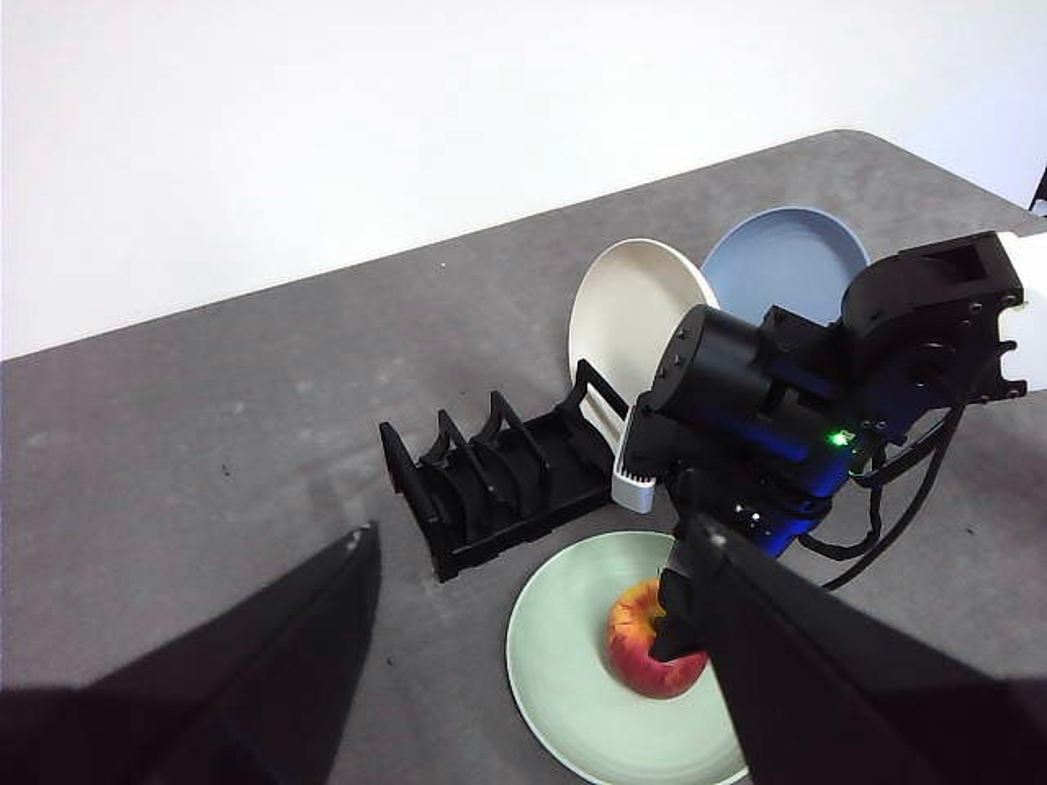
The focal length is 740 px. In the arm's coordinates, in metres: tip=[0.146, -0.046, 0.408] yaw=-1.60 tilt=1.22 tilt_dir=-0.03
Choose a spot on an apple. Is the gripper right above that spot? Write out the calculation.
Apple: at (633, 617)
Where the gripper would land: below the image
Offset right in the image ≈ 0.061 m
Offset up in the image ≈ 0.201 m
Image right, in the arm's axes = (cos(yaw), sin(yaw)) = (cos(-1.60), sin(-1.60)) = (-0.029, -1.000)
Image up, in the arm's axes = (-sin(yaw), cos(yaw)) = (1.000, -0.029)
Move = offset right × image right + offset up × image up = 0.061 × (-0.029, -1.000) + 0.201 × (1.000, -0.029) = (0.199, -0.067) m
Goal = tip + move = (0.146, -0.046) + (0.199, -0.067) = (0.345, -0.113) m
Distance to move = √(0.199² + (-0.067)²) = 0.210 m
Lined up (within 0.02 m)? 0.210 ≥ 0.02, so no
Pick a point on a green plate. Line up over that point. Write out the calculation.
Green plate: at (615, 736)
Where the gripper would land: below the image
Offset right in the image ≈ 0.048 m
Offset up in the image ≈ 0.149 m
Image right, in the arm's axes = (cos(yaw), sin(yaw)) = (cos(-1.60), sin(-1.60)) = (-0.029, -1.000)
Image up, in the arm's axes = (-sin(yaw), cos(yaw)) = (1.000, -0.029)
Move = offset right × image right + offset up × image up = 0.048 × (-0.029, -1.000) + 0.149 × (1.000, -0.029) = (0.148, -0.052) m
Goal = tip + move = (0.146, -0.046) + (0.148, -0.052) = (0.294, -0.098) m
Distance to move = √(0.148² + (-0.052)²) = 0.157 m
Lined up to begin with (within 0.02 m)? 0.157 ≥ 0.02, so no
